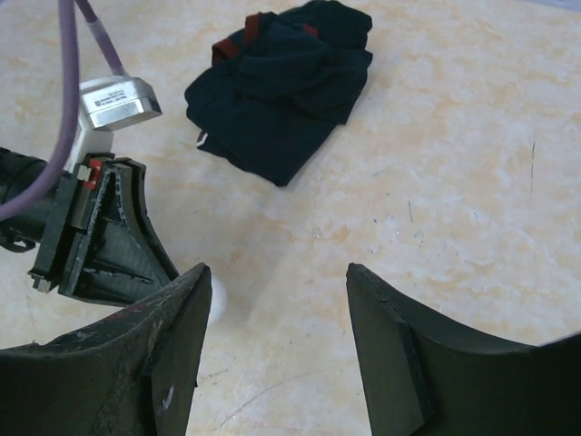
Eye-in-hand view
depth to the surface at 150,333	3.2in
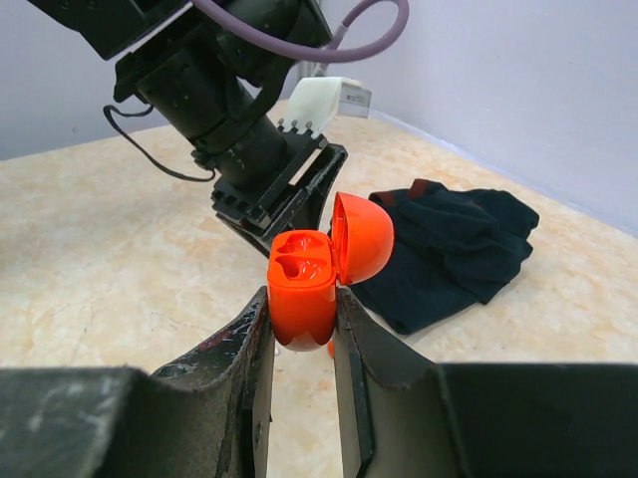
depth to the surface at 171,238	18.6in
